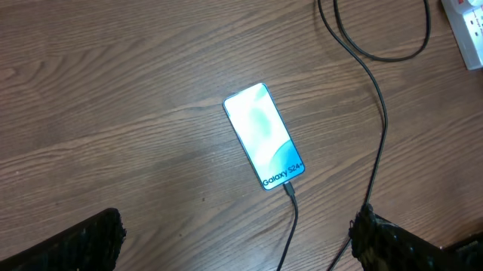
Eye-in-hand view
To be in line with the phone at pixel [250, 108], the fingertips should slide 1.4 cm right.
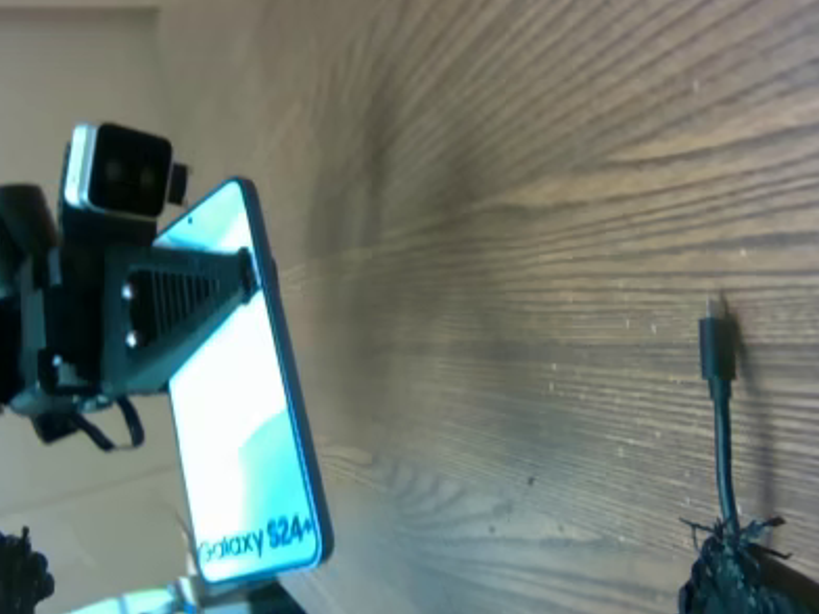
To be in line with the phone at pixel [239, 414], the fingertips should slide 5.1 cm left.
